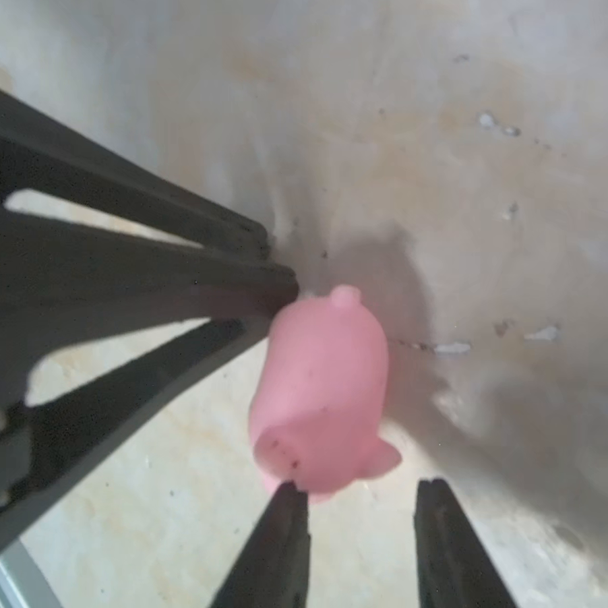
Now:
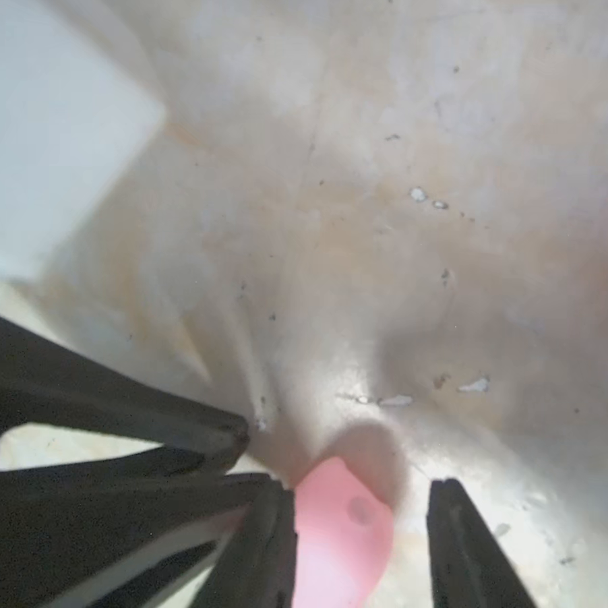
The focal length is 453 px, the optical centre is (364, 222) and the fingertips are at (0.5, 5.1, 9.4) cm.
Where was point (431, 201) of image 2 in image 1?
[500, 127]
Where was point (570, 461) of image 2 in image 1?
out of view
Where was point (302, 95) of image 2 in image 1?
[366, 18]
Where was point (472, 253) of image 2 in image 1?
[546, 184]
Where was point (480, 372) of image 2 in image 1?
[549, 319]
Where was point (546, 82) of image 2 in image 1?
out of view
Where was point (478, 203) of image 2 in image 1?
[555, 127]
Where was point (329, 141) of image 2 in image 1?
[392, 66]
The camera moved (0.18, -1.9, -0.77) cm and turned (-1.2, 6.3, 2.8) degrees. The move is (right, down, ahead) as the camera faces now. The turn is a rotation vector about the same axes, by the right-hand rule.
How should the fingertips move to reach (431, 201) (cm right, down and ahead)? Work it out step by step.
In image 1: (500, 127)
Lens distortion: small
Without the rotation = (500, 127) rotated by (1.2, -6.3, -2.8) degrees = (443, 114)
Shift in y = 114 - 201 = -87 px
Pixels from centre = 114 - 222 = -108 px
Depth = (focal length · move down - pixels from centre · move ahead) / shift = (453 · (-1.9) - (-108) · (-0.77)) / (-87) = (-860.7 - 83.16) / (-87) = -943.86 / (-87) = 10.8 cm
Right of the camera = (x - centre x) · depth / focal length = (431 - 364) · 10.8 / 453 = 1.6 cm
Down from the camera = (y - centre y) · depth / focal length = (201 - 222) · 10.8 / 453 = -0.5 cm
Offset = (right, down, depth) - fingertips = (1.6, -0.5, 10.8) - (0.5, 5.1, 9.4) = (1.1, -5.6, 1.4) cm
Is that point where the fingertips would close? no
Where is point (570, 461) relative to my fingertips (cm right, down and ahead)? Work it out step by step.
In image 1: out of view, so can't triangulate
Depth by eye ≈ 11.0 cm
Right of the camera ≈ 5.0 cm
Down from the camera ≈ 5.4 cm
Offset = (right, down, depth) - fingertips = (5.0, 5.4, 11.0) - (0.5, 5.1, 9.4) = (4.5, 0.3, 1.6) cm
Is that point where the fingertips would close? maybe
